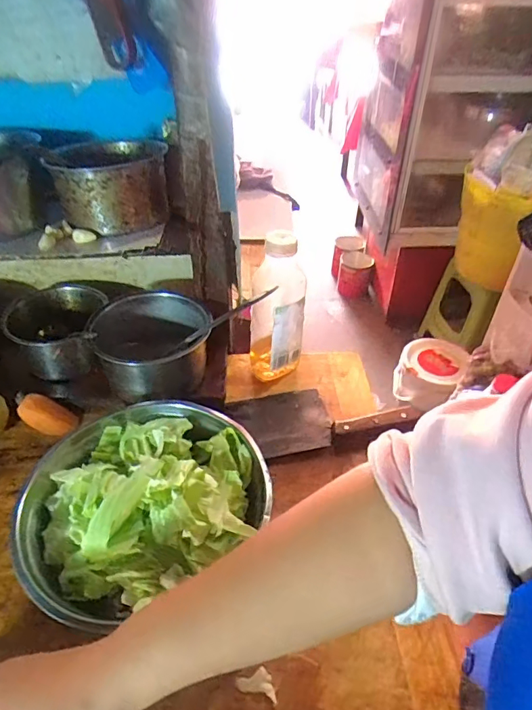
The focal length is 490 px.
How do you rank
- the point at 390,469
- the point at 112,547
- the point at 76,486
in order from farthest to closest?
the point at 76,486
the point at 112,547
the point at 390,469

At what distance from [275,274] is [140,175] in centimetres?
19.6

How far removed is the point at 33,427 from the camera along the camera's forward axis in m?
0.59

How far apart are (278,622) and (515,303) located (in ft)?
4.51

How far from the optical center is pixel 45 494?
0.51 m

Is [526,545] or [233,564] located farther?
[233,564]

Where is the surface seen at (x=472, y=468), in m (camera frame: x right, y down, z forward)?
(0.108, 0.059, 0.254)

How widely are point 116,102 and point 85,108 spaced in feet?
0.13

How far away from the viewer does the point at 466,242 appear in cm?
151.5

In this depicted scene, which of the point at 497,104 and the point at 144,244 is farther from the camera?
the point at 497,104

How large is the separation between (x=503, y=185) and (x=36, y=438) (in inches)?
52.39

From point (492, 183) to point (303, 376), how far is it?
1073 millimetres

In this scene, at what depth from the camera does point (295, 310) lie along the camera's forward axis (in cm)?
61.4

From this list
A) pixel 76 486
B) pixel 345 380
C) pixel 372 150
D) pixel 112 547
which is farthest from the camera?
pixel 372 150

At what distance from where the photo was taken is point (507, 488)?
24.4cm

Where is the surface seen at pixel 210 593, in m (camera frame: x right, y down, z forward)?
(-0.035, 0.149, 0.305)

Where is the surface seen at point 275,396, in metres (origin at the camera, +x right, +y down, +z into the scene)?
(0.012, 0.056, 0.655)

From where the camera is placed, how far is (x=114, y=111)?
56.3 cm

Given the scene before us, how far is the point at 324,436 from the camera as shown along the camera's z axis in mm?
592

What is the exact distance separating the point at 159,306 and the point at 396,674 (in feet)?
1.61

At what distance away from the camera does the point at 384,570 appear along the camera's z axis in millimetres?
290

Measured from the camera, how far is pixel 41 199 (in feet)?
1.83

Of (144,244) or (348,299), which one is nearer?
(144,244)
